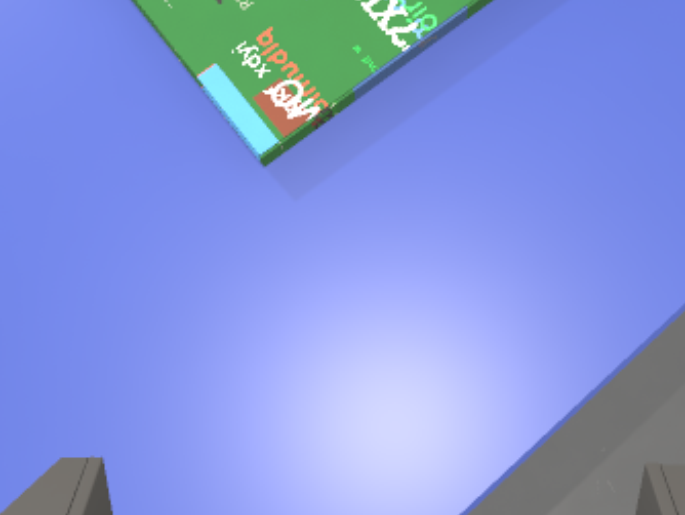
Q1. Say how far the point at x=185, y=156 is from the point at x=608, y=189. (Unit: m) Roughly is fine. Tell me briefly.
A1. I get 0.16 m.

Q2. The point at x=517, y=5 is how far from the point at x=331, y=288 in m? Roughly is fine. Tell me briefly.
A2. Looks like 0.14 m.

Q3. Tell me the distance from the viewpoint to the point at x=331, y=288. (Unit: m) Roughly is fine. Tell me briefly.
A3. The point at x=331, y=288 sits about 0.39 m away.

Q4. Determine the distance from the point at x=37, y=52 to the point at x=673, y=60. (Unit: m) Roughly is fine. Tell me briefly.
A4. Best guess: 0.25 m.

